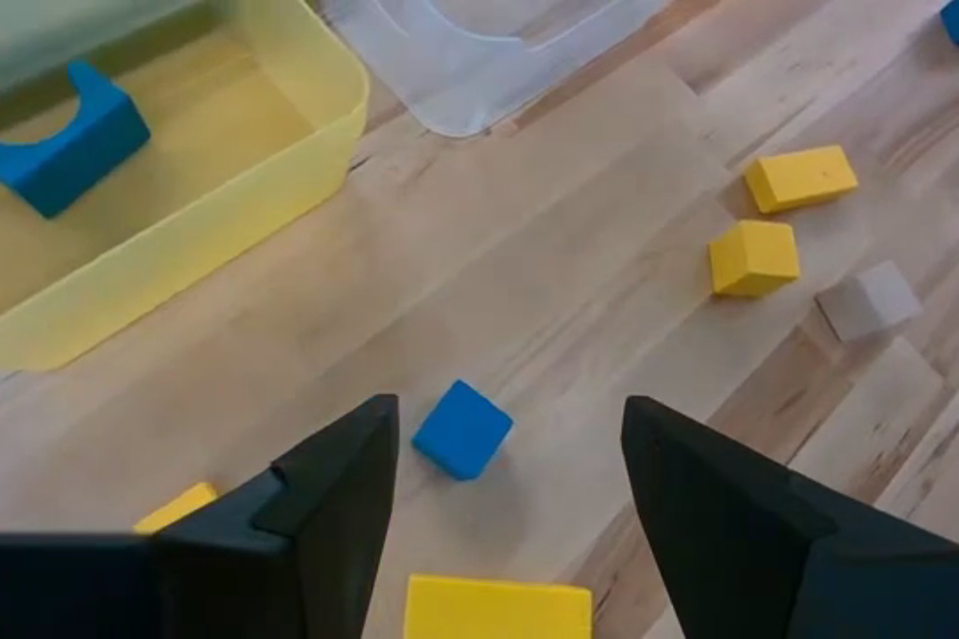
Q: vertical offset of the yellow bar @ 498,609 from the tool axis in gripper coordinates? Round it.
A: 13 centimeters down
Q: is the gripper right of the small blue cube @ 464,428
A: Yes
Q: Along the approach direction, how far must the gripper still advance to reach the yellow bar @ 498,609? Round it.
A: 8 centimeters
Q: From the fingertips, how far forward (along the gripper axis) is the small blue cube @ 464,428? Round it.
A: 11 centimeters
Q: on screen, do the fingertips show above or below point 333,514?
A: Above
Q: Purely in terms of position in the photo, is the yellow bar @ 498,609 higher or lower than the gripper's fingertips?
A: Lower
